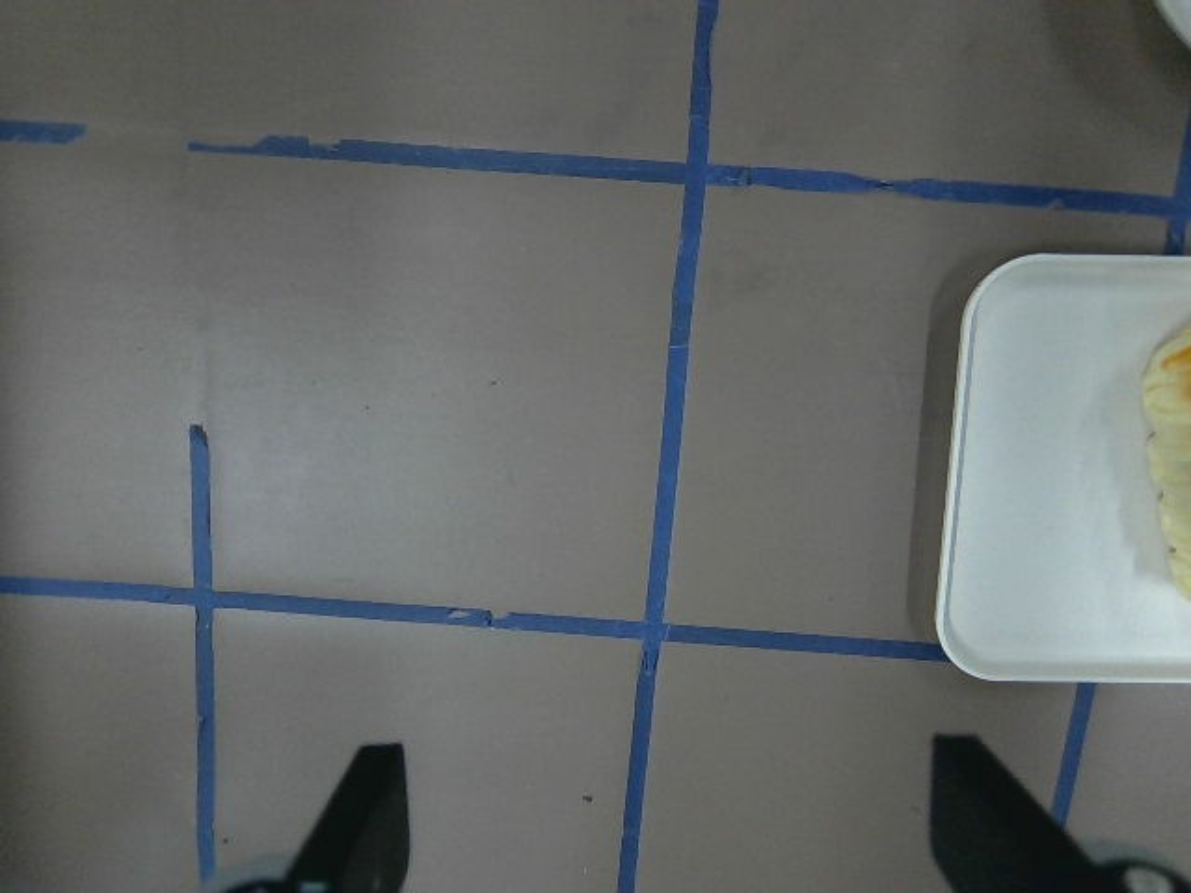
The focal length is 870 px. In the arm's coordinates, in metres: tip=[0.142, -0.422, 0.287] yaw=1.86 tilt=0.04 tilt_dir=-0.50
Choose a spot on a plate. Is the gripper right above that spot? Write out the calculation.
Plate: pixel (1056, 586)
Spot straight below the gripper: (638, 479)
Gap right in the picture ≈ 0.219 m
Gap up in the picture ≈ -0.063 m
Picture right, in the arm's axes = (cos(yaw), sin(yaw)) = (cos(1.86), sin(1.86)) = (-0.285, 0.958)
Picture up, in the arm's axes = (-sin(yaw), cos(yaw)) = (-0.958, -0.285)
Move = gap right * picture right + gap up * picture up = 0.219 * (-0.285, 0.958) + (-0.063) * (-0.958, -0.285) = (-0.002, 0.228) m
Goal = tip + move = (0.142, -0.422) + (-0.002, 0.228) = (0.140, -0.194) m
Distance to move = sqrt((-0.002)^2 + 0.228^2) = 0.228 m
Lined up (within 0.02 m)? 0.228 >= 0.02, so no
